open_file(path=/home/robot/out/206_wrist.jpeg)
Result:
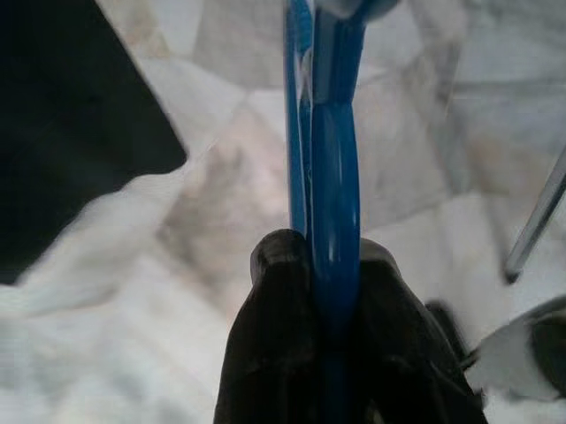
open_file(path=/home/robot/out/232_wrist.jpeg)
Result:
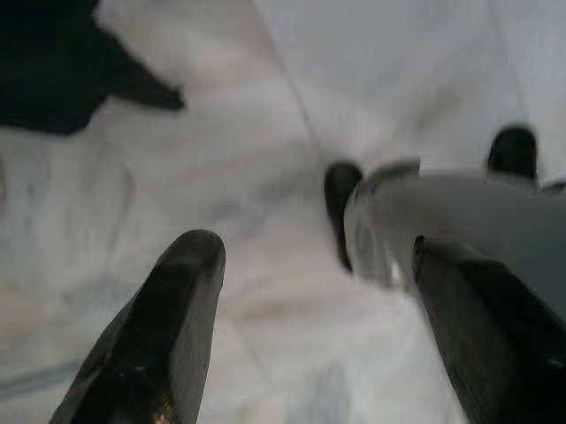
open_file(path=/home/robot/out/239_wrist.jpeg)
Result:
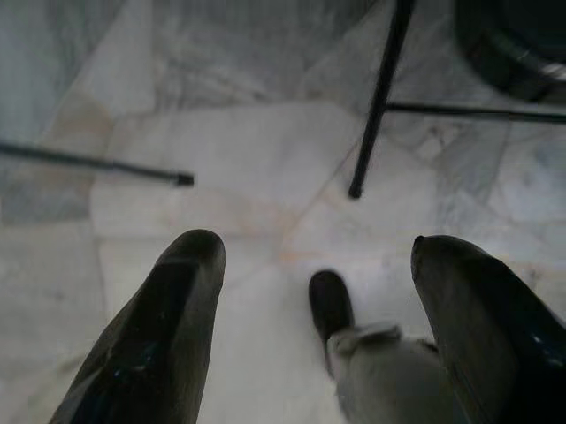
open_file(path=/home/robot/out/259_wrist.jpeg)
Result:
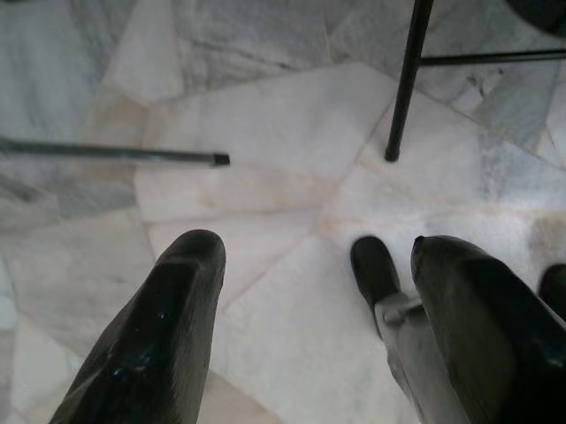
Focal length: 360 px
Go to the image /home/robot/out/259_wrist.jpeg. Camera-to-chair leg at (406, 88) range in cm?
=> Approx. 52.5 centimetres
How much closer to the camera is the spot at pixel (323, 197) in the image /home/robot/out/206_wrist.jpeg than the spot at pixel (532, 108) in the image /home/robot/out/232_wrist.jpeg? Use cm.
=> 51.9 centimetres
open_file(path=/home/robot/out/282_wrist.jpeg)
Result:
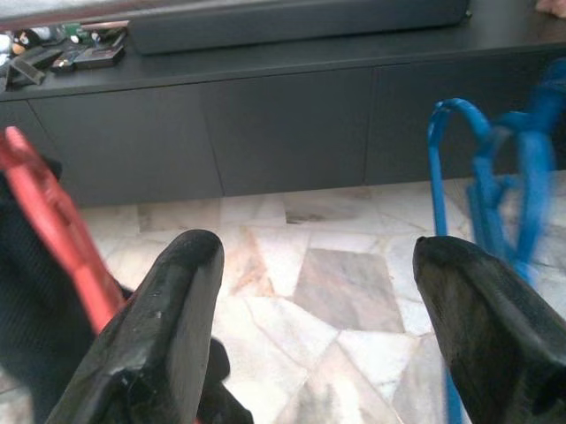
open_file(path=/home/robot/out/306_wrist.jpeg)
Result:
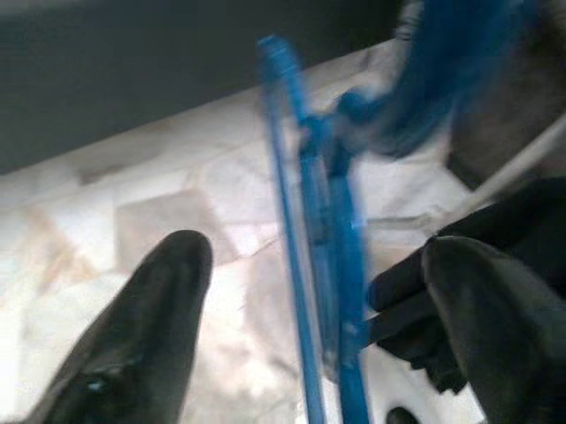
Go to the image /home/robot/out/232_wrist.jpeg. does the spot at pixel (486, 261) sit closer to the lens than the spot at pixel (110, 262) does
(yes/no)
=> Yes
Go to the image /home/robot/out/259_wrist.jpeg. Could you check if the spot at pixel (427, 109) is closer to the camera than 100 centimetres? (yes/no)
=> Yes
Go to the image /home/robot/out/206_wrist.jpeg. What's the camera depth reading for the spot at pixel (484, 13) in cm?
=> Approx. 89.2 centimetres
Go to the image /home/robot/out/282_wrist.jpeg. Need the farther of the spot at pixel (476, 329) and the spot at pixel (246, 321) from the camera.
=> The spot at pixel (246, 321)
